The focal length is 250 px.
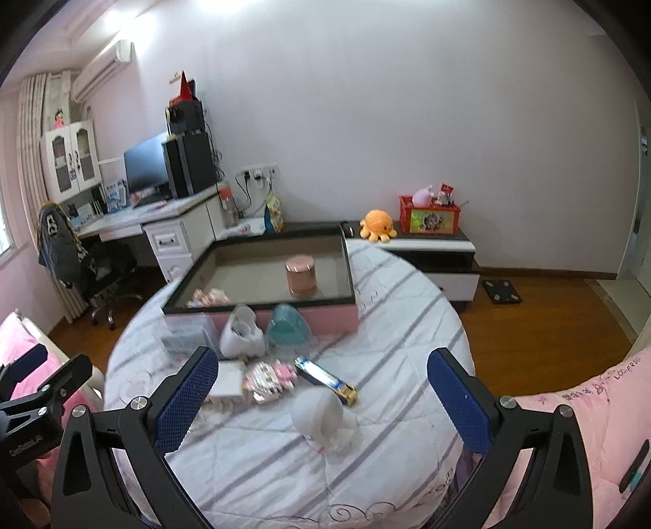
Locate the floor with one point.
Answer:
[549,326]

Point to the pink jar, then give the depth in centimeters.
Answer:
(301, 277), 37.5 centimeters

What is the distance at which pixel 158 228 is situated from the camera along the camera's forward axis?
3.703ft

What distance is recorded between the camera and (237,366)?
0.885 feet

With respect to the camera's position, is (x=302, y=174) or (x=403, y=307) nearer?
(x=403, y=307)

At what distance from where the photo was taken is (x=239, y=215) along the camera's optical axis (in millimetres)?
1595

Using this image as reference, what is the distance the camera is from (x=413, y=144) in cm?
122.6

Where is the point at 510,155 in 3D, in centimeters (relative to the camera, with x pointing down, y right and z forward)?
(-78.6, 120.1, 110.6)

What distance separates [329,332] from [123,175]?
233.5 centimetres

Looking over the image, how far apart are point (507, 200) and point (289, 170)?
1444 mm

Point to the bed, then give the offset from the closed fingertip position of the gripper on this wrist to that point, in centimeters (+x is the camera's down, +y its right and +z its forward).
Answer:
(407, 309), offset (0.8, 12.5, 22.0)

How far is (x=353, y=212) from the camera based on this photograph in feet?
4.940

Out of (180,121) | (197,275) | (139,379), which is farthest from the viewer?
(180,121)

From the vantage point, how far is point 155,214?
3.589 feet

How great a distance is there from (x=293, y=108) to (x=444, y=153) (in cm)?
91.9

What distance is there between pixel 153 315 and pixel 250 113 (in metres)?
1.375

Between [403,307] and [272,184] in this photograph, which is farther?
[272,184]

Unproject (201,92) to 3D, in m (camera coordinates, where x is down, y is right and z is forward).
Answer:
(-1.215, -0.779, 1.163)

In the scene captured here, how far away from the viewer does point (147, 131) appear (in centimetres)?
131.9

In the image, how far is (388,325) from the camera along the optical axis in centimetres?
32.8
